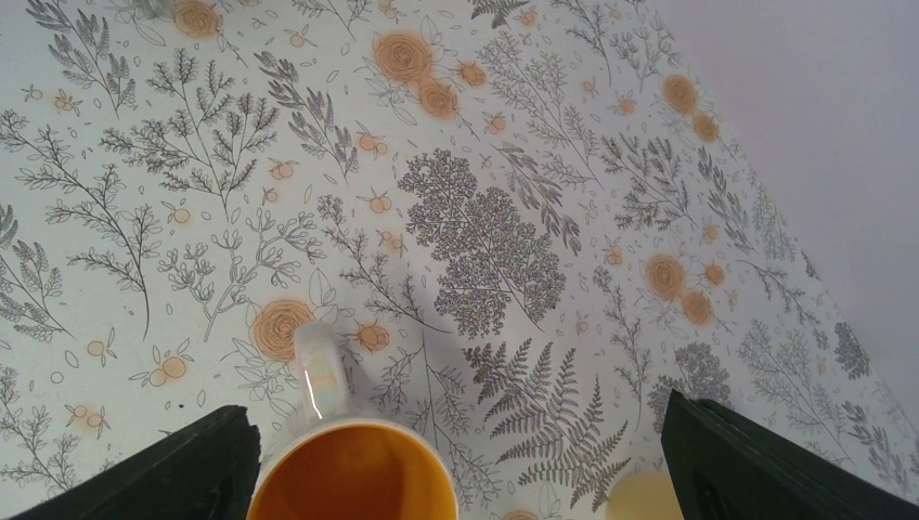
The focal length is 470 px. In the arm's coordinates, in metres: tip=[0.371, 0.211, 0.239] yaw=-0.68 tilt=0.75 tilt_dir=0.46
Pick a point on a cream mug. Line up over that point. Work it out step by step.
Cream mug: at (352, 468)
Going straight down, the gripper lands at: (352, 388)
Offset right in the image ≈ 0.002 m
Offset up in the image ≈ -0.049 m
Image right, in the arm's axes = (cos(yaw), sin(yaw)) = (cos(-0.68), sin(-0.68)) = (0.778, -0.629)
Image up, in the arm's axes = (-sin(yaw), cos(yaw)) = (0.629, 0.778)
Move = offset right * image right + offset up * image up = 0.002 * (0.778, -0.629) + (-0.049) * (0.629, 0.778) = (-0.029, -0.039) m
Target = tip + move = (0.371, 0.211) + (-0.029, -0.039) = (0.342, 0.172) m
Distance to move = sqrt((-0.029)^2 + (-0.039)^2) = 0.049 m
Lined up before moving (within 0.02 m)? 0.049 >= 0.02, so no
